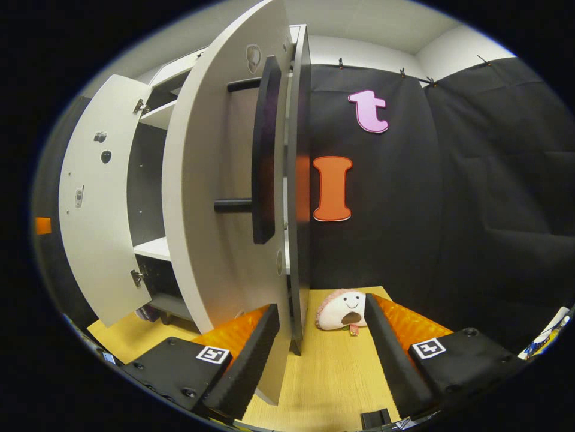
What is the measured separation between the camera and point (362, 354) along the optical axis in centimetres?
39.0

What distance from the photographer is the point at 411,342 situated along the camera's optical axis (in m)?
0.06

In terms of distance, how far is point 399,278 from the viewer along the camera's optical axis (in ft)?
2.69

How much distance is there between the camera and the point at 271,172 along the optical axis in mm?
131

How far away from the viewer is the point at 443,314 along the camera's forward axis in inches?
24.71

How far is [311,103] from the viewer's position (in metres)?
0.81

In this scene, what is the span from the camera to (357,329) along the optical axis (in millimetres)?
511

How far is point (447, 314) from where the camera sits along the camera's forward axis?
1.975 feet

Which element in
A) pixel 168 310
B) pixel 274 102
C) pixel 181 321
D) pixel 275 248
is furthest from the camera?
pixel 181 321

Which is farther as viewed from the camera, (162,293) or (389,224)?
(389,224)

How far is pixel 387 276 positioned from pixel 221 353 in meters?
0.98

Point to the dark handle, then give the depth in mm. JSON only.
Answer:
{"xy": [262, 150], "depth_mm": 108}

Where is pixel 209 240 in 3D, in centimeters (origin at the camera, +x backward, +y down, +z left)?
(-11.4, 1.7, 5.0)

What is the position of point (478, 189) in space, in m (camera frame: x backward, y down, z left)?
(-0.524, -0.145, -0.836)

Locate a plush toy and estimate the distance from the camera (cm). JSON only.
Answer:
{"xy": [341, 309], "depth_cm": 52.9}

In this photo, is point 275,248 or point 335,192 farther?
point 335,192

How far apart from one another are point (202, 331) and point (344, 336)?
0.59 m

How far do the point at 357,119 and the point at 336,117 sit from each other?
0.11 m

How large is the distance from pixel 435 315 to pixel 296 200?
1079 mm

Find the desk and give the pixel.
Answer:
[326,384]
